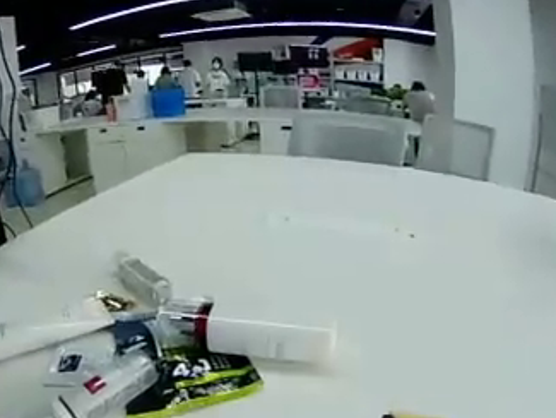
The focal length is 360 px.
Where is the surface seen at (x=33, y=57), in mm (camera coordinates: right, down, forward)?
(-3648, -2624, 4409)

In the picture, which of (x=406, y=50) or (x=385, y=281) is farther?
(x=406, y=50)

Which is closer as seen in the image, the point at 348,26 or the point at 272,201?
the point at 272,201

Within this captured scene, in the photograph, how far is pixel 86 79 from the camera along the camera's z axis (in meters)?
4.798

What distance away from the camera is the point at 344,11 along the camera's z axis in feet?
18.015

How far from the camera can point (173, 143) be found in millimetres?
2835

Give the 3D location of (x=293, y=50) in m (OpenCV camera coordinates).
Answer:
(0.332, -2.359, 5.033)

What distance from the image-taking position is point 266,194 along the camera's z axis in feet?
2.589

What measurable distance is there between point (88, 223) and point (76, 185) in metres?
3.511

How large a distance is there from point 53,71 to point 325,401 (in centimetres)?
607.7

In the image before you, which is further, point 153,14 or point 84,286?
point 153,14

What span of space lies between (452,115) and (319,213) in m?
2.256

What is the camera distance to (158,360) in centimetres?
29.3

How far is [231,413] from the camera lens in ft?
0.816

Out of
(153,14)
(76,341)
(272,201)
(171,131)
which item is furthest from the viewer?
(153,14)

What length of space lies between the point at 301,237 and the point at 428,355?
0.984 feet

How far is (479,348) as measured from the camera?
0.328 meters

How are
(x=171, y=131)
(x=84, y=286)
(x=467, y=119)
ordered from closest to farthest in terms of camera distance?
(x=84, y=286)
(x=467, y=119)
(x=171, y=131)

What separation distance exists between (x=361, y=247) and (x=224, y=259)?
0.212 metres

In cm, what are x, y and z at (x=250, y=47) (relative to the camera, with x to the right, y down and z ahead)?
(-32.1, -267.7, 553.3)

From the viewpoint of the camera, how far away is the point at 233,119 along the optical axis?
103.76 inches

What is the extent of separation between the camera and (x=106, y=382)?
22.9cm

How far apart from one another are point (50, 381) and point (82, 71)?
5785mm
